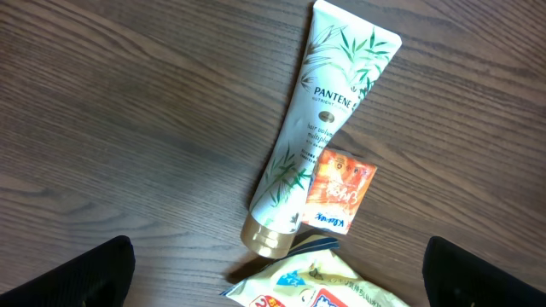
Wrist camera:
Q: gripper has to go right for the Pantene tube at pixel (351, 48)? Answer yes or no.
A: Yes
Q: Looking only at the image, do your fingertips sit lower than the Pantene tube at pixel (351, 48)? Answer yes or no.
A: Yes
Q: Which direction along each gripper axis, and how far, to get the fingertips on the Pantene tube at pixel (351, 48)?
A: Right: 2.4 in, up: 2.0 in, forward: 6.2 in
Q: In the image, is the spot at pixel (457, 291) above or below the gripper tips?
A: Below
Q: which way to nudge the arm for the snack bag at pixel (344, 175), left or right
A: Right
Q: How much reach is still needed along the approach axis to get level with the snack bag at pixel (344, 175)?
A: 5.6 in
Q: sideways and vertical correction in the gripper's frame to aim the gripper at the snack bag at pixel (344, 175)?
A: Right: 2.5 in, down: 2.1 in
